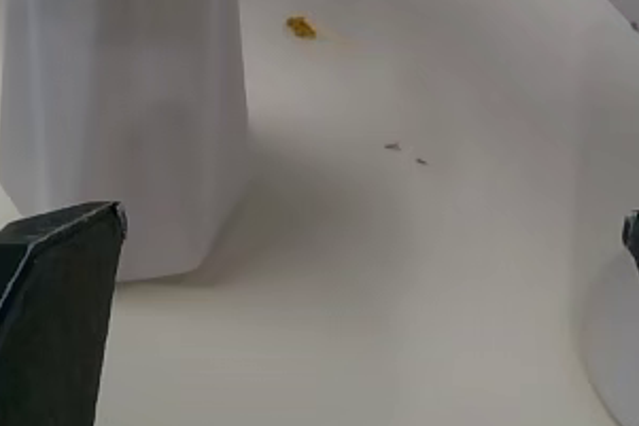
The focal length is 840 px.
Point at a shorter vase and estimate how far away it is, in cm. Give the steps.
Location: (119, 39)
Edges: (7, 27), (238, 27)
Apparent size = 238 - 7 = 231 px
Actual size ≈ 5.8 cm
Distance from the camera = focal length · actual size / apparent size = 840 · 5.8 / 231 = 21.1 cm
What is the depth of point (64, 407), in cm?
8.1
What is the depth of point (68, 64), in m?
0.205
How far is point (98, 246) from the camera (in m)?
0.096
